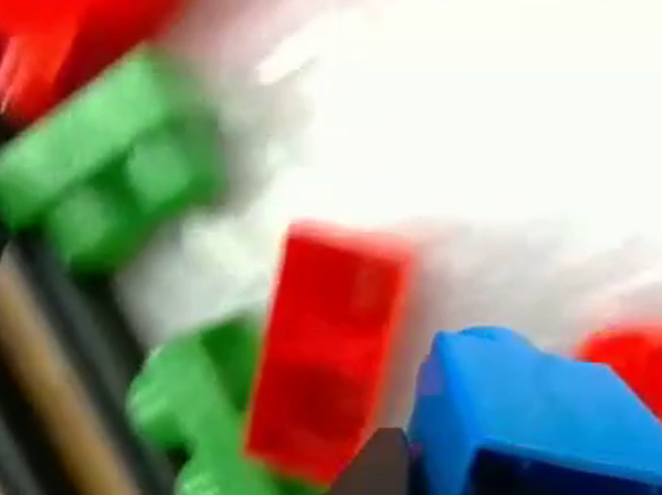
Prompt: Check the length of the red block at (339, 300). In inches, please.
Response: 2.6 inches

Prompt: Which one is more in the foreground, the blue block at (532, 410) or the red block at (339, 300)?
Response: The blue block

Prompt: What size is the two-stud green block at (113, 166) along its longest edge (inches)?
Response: 2.5 inches

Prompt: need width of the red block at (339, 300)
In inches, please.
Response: 1.2 inches

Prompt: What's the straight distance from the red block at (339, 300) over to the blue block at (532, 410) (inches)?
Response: 3.6 inches

